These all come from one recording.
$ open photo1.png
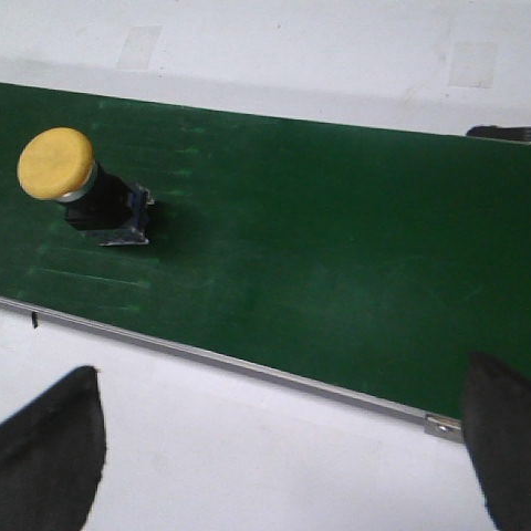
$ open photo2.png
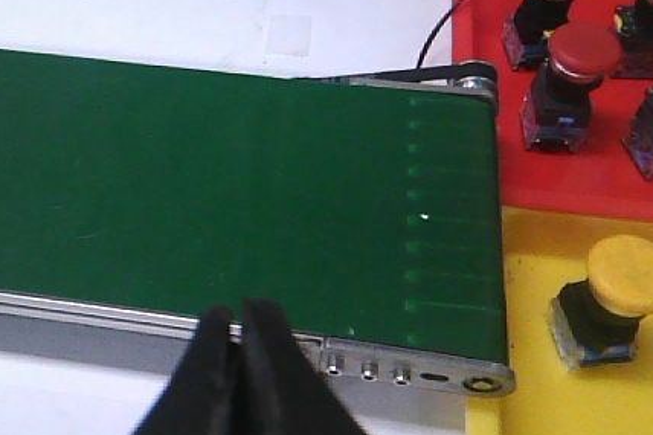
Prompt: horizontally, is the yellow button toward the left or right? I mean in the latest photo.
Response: right

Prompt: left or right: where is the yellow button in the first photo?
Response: left

